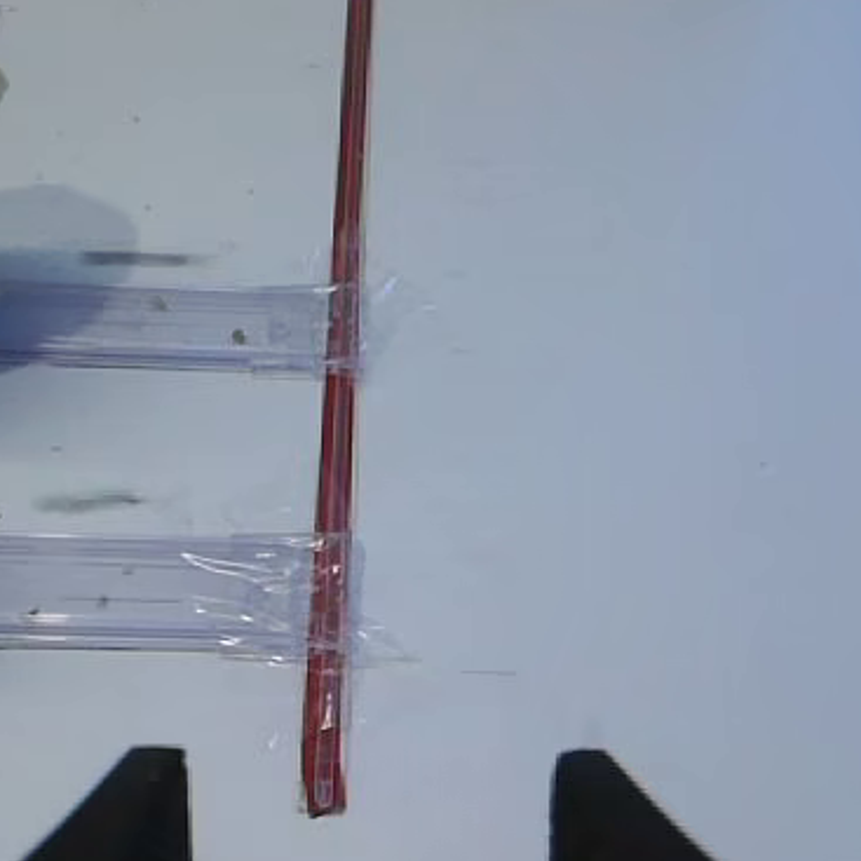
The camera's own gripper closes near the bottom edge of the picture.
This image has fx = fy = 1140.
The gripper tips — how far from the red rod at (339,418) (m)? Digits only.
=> 0.267
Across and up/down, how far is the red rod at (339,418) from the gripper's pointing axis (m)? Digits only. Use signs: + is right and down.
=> [-0.009, 0.034]
